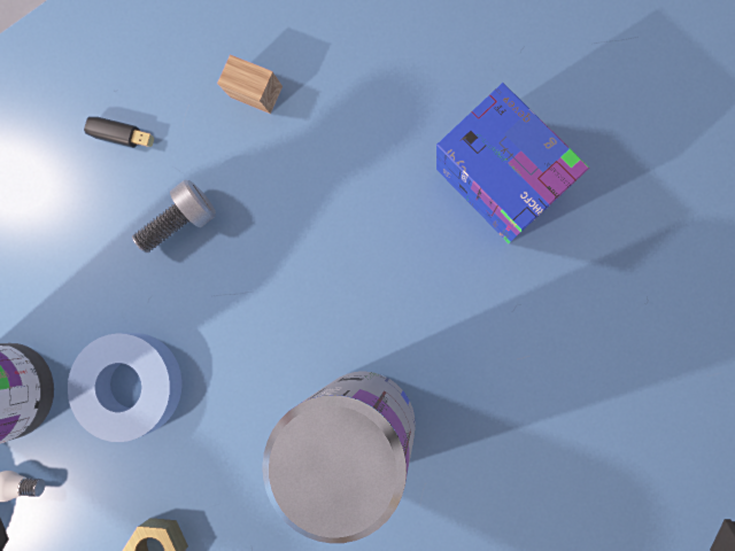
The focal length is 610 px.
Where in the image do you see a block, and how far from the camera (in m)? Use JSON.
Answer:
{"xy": [249, 84], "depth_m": 0.387}

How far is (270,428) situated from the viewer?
0.398 meters

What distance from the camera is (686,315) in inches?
14.69

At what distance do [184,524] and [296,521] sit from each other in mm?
167

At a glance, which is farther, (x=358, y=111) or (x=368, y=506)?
(x=358, y=111)

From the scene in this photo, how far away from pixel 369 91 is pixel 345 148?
4.2 cm

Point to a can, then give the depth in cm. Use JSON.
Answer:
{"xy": [341, 458], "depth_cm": 27.0}

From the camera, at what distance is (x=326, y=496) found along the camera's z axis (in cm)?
27.0

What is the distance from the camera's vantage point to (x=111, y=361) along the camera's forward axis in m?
0.394

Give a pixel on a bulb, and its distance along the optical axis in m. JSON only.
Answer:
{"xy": [18, 486], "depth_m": 0.400}

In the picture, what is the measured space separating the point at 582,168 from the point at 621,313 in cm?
10.5

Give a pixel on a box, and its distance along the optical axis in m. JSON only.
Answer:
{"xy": [507, 162], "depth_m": 0.331}

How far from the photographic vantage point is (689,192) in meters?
0.377

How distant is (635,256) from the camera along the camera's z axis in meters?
0.379

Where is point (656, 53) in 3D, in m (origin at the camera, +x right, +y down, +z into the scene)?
(0.183, -0.141, 0.385)

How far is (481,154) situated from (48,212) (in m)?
0.302

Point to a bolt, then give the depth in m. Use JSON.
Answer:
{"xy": [176, 216], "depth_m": 0.392}

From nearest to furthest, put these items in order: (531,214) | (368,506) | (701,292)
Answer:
(368,506) < (531,214) < (701,292)

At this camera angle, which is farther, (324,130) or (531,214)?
(324,130)

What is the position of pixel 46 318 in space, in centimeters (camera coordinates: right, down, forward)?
(-22.3, 3.0, 42.1)

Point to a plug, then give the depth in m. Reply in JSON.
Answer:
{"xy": [116, 132], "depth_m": 0.410}

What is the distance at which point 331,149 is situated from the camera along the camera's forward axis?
40.5 cm

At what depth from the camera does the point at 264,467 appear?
10.89 inches
